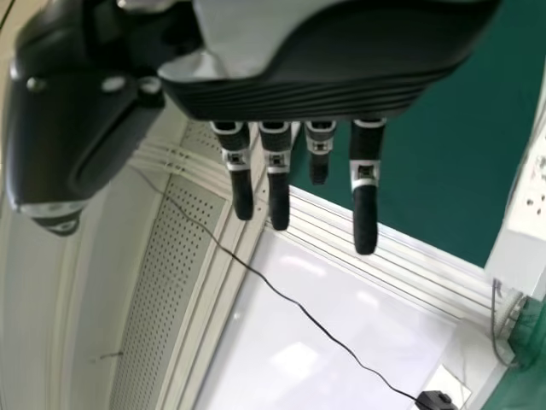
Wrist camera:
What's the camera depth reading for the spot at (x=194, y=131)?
around 81 cm
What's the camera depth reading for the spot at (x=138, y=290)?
around 84 cm
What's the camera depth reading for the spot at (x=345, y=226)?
around 61 cm
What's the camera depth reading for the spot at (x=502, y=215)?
around 48 cm
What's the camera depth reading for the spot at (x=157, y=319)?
around 79 cm
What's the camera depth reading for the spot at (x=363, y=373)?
around 56 cm
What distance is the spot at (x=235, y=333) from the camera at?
around 70 cm
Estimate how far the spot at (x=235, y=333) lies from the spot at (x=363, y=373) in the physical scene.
around 31 cm
